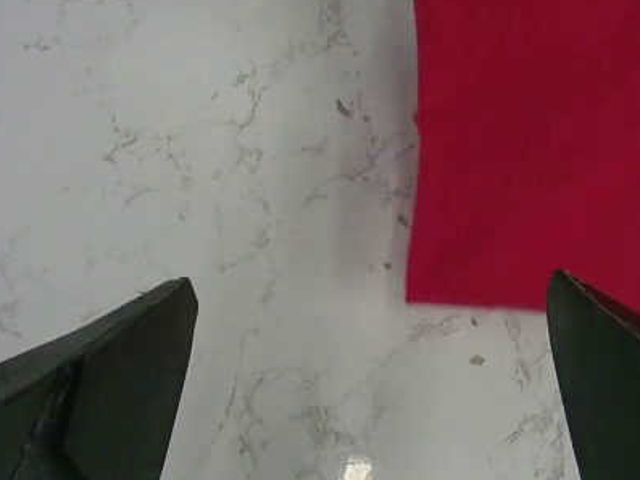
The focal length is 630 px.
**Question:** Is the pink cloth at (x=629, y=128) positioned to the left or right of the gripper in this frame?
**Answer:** right

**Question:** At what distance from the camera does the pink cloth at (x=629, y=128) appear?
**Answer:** 30.3 cm

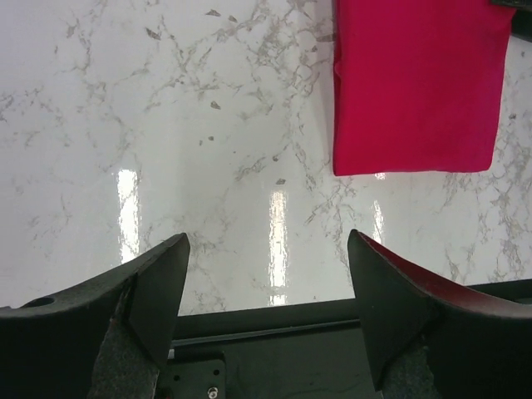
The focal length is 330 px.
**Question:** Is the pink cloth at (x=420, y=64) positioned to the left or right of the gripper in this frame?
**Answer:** right

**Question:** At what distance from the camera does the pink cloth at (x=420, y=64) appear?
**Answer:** 35.2 cm

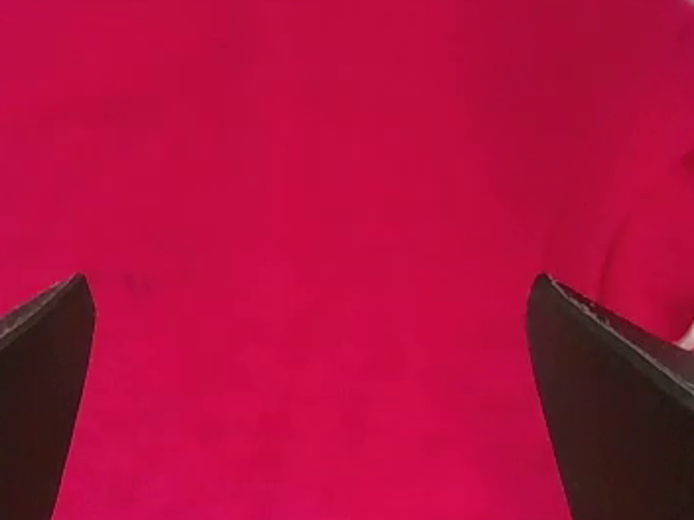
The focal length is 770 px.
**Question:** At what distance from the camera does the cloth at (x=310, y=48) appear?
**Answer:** 28.4 cm

